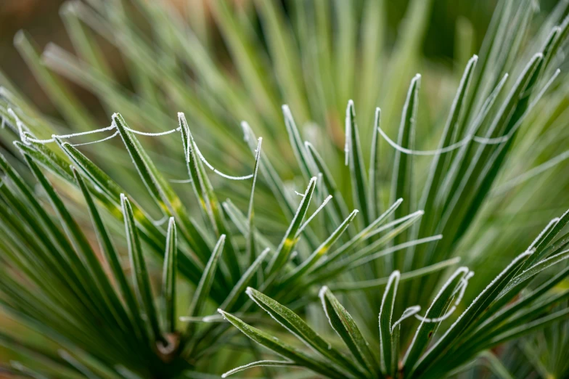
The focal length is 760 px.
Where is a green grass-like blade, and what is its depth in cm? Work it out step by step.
Pixel: (406, 160)
Edge pixels: (395, 268), (413, 78)
Size in pixels = √((413 − 395)² + (268 − 78)²) = 191 px
True size ≈ 13.0 cm
Depth = focal length × true size ÷ size in pixels = 760 × 13.0 ÷ 191 = 51.7 cm
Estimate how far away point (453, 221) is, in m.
0.537
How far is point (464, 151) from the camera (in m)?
0.519
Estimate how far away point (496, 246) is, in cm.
66.1
